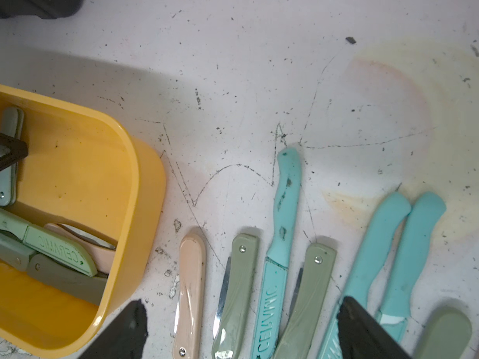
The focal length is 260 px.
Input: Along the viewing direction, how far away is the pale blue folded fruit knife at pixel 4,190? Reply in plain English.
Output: The camera's distance to the pale blue folded fruit knife at pixel 4,190 comes out to 26.3 cm.
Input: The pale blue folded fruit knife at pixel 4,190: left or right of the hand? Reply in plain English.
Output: The pale blue folded fruit knife at pixel 4,190 is positioned to the gripper's left.
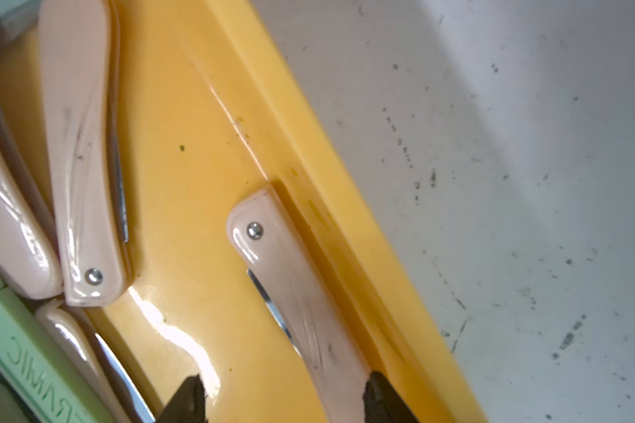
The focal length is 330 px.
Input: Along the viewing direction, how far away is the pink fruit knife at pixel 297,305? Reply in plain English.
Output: The camera's distance to the pink fruit knife at pixel 297,305 comes out to 11.6 cm.
